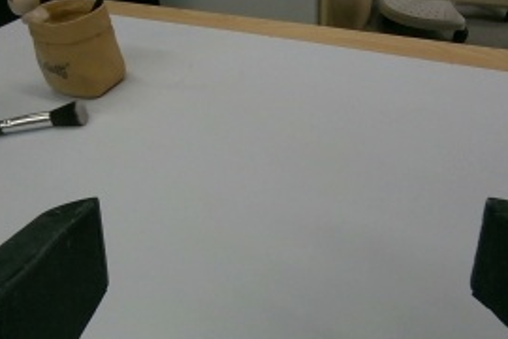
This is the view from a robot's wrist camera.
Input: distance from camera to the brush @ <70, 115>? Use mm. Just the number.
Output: 366
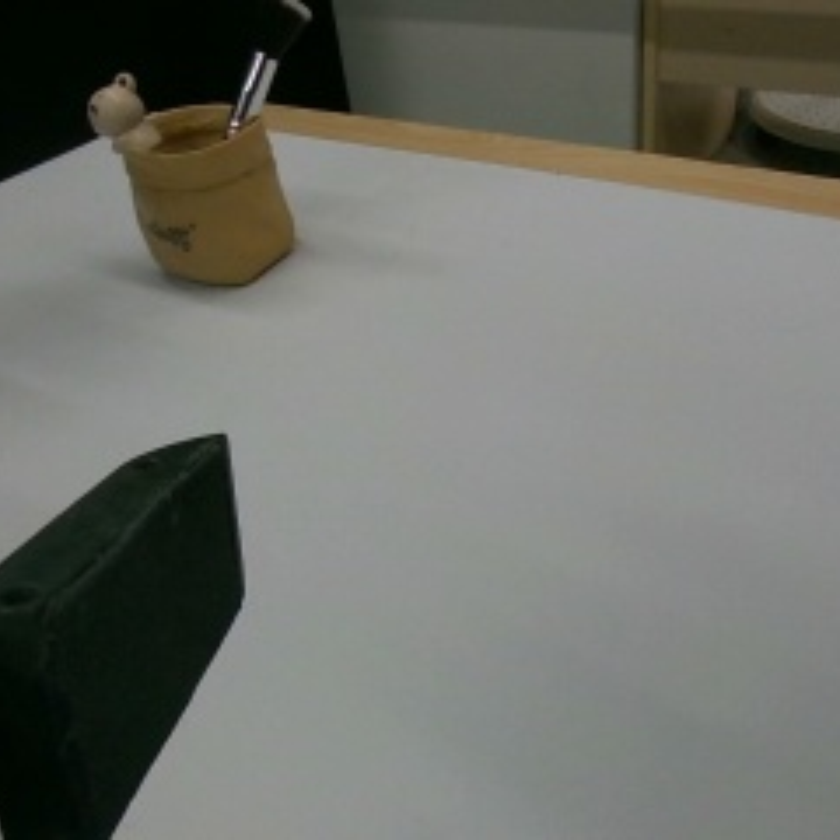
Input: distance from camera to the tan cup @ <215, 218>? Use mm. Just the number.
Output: 392
